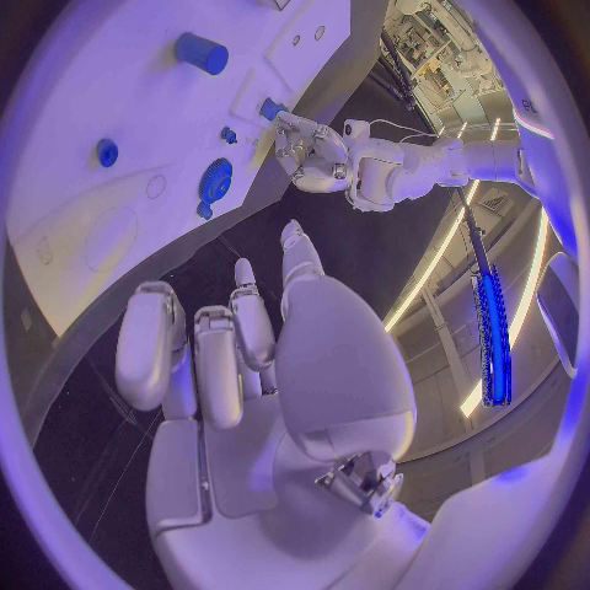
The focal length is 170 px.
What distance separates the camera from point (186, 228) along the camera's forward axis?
8.98 inches

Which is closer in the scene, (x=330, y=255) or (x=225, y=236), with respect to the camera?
(x=225, y=236)

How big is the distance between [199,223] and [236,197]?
0.107 meters

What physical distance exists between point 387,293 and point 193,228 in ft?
4.319

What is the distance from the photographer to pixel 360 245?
1.053 meters

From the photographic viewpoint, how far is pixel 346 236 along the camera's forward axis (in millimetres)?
1031

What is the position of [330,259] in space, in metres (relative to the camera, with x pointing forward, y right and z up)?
(1.071, 0.270, 0.186)

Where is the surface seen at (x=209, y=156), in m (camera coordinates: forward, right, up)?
(0.171, -0.102, 0.142)

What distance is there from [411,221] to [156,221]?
142.3cm

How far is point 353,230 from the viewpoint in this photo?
1021mm

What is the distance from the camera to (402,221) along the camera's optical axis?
1006 mm

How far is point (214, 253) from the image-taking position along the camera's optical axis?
30.64 inches

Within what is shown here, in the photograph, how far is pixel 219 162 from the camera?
0.620ft

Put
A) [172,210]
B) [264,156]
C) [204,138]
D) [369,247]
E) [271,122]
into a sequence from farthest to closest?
[369,247]
[264,156]
[271,122]
[172,210]
[204,138]

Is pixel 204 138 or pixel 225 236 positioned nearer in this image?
pixel 204 138

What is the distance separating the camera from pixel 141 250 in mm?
157

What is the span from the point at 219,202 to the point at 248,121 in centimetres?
13.2

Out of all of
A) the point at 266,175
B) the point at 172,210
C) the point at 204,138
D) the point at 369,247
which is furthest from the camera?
the point at 369,247

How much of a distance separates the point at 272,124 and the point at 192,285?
26.28 inches

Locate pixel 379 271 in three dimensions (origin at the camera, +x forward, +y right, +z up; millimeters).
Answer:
(1113, 662, 141)

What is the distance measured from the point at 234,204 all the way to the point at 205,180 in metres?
0.161

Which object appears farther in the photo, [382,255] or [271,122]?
[382,255]

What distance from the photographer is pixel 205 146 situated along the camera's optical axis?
0.502 feet
